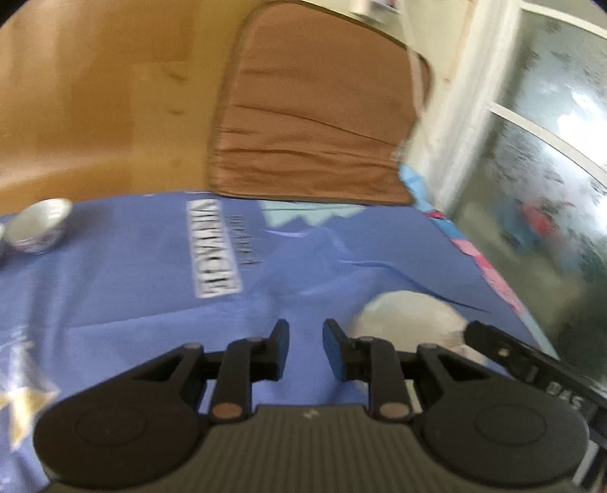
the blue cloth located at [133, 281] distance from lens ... 0.227 m
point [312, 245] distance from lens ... 0.301 m
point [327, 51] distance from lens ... 0.342 m
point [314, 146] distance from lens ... 0.454 m
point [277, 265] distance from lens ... 0.277 m
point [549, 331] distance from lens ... 0.402 m
